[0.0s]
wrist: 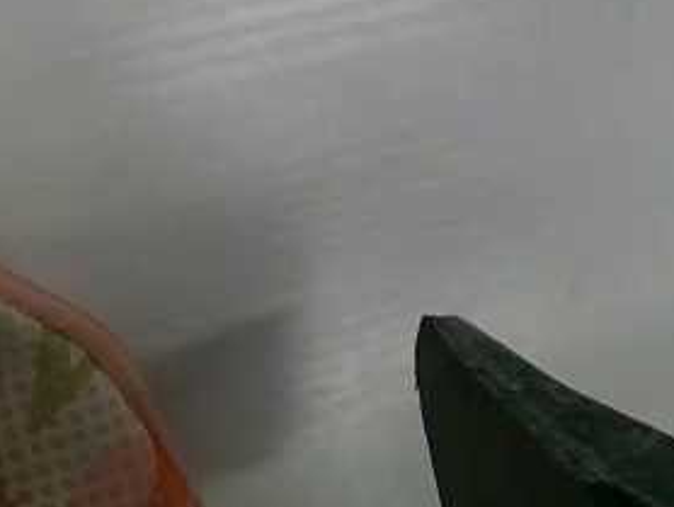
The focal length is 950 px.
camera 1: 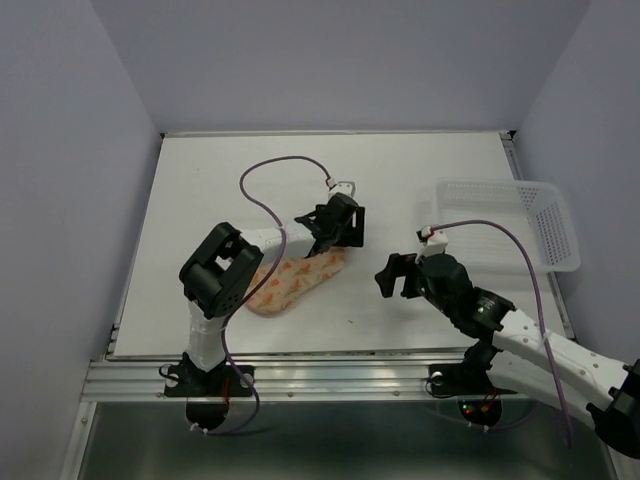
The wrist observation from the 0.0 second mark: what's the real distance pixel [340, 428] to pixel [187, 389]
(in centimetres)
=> 3.1 cm
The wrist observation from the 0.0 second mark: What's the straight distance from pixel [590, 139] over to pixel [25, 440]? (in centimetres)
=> 12.2 cm
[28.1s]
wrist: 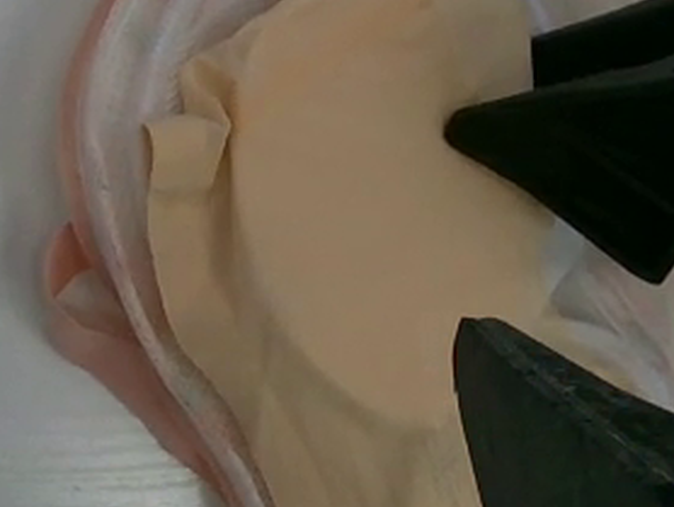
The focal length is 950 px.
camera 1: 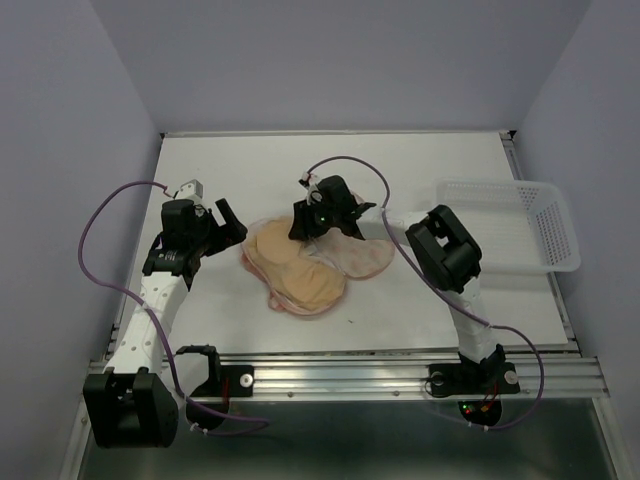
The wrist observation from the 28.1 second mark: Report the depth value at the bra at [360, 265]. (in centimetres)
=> 28.5 cm
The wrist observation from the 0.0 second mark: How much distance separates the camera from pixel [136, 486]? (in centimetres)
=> 15.2 cm
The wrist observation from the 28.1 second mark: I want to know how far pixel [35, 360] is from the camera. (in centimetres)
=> 27.1 cm
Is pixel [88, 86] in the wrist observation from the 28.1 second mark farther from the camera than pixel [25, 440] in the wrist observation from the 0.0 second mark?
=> yes
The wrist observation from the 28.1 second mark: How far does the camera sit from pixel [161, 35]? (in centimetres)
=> 26.7 cm
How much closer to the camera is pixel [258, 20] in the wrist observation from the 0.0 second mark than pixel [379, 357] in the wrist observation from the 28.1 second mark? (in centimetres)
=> 11.8 cm
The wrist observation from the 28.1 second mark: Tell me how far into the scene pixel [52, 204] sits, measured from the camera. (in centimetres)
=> 27.0 cm
